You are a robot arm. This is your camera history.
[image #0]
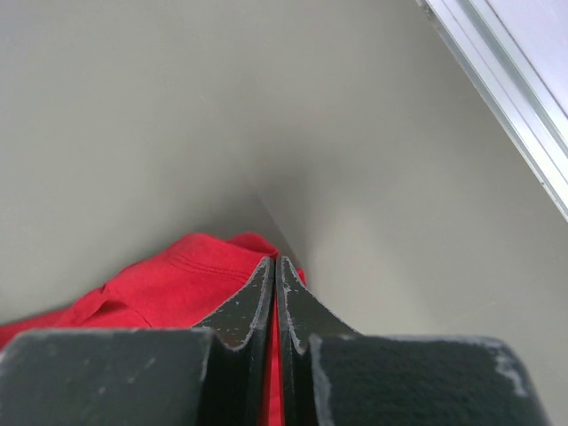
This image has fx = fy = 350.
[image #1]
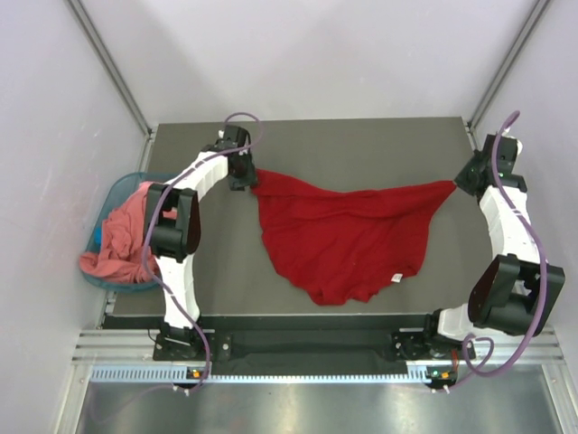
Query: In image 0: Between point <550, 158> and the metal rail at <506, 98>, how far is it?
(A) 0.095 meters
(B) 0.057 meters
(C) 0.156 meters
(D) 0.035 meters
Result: (B)
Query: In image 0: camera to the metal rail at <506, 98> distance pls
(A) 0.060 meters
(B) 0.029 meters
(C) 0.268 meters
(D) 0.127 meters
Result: (C)
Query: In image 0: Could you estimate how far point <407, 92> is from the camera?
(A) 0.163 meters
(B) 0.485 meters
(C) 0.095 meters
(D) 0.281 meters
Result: (D)
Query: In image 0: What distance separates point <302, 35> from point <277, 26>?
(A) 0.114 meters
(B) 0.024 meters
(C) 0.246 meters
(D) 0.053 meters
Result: (B)
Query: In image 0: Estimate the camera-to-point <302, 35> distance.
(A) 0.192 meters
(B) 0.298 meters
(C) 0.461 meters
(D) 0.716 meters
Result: (B)
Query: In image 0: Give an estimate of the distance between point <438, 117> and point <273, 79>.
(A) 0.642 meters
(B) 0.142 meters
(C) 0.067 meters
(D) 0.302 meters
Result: (B)
